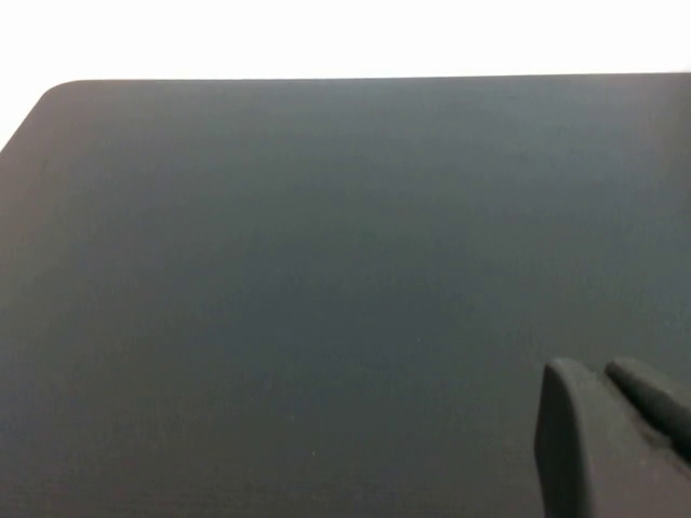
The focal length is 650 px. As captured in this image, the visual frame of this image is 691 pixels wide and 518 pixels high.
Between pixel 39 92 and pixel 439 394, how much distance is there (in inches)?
21.17

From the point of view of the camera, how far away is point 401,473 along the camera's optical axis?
0.837 feet

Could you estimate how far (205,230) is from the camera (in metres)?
0.403

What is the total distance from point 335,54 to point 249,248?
0.258 metres

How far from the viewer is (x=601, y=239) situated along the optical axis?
1.156ft

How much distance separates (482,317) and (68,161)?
0.338m

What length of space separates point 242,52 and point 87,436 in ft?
1.284

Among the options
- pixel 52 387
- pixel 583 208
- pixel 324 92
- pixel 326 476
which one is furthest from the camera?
pixel 324 92

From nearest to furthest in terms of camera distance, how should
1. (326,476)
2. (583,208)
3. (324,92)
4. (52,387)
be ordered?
(326,476) → (52,387) → (583,208) → (324,92)

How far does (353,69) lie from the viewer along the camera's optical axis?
1.883 ft

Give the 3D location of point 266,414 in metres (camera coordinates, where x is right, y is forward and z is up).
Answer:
(-0.036, 0.287, -0.065)

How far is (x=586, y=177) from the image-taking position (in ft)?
1.322

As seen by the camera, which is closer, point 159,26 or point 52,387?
point 52,387

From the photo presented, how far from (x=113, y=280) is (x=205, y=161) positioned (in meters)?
0.130

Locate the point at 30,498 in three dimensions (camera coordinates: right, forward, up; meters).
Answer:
(-0.131, 0.273, -0.096)

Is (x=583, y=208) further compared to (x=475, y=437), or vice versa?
(x=583, y=208)

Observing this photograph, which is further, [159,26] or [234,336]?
[159,26]

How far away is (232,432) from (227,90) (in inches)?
14.04

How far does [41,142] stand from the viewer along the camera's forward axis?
1.695 ft

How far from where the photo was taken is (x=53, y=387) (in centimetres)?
31.8

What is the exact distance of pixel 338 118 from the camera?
50.0 cm

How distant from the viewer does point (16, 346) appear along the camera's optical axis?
1.124ft

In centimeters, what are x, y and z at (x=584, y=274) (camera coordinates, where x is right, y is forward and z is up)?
(11.9, 33.2, -0.5)
